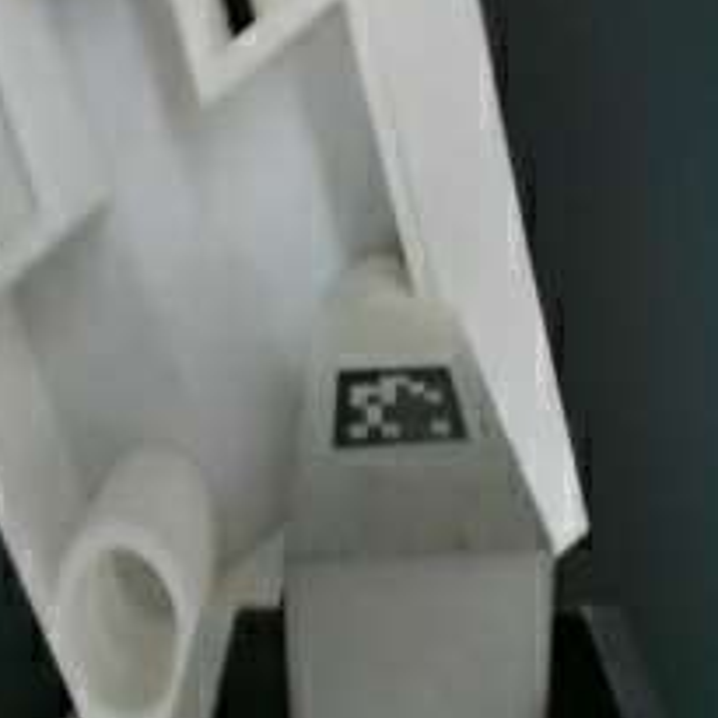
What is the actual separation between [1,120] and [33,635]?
0.089m

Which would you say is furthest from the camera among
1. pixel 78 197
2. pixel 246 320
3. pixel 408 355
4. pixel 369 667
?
pixel 246 320

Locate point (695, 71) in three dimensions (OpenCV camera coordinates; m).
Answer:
(0.088, -0.042, 0.143)

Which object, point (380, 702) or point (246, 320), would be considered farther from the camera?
point (246, 320)

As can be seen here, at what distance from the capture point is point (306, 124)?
0.466ft

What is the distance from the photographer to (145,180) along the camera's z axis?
143mm

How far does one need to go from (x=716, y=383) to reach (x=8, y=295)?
0.639 feet

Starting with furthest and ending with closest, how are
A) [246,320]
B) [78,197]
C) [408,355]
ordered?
1. [246,320]
2. [78,197]
3. [408,355]

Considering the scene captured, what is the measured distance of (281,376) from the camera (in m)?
0.153

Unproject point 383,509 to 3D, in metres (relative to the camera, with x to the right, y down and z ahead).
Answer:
(0.003, 0.010, 0.067)

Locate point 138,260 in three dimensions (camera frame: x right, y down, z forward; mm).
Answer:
(-58, -14, 147)

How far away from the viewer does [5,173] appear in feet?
0.404

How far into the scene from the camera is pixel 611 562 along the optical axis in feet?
0.546

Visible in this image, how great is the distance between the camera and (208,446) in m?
0.156

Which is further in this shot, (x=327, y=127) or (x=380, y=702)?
(x=327, y=127)

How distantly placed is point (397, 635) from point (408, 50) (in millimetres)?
74

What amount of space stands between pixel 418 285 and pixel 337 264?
31 millimetres

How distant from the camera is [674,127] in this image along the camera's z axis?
14.5cm

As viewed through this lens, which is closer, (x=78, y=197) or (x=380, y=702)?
(x=380, y=702)

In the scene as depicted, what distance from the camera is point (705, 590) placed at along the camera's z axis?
0.554 feet

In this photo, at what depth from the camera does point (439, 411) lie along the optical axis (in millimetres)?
81

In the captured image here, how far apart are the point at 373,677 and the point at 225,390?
0.097 meters

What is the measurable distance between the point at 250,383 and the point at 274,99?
0.044 meters
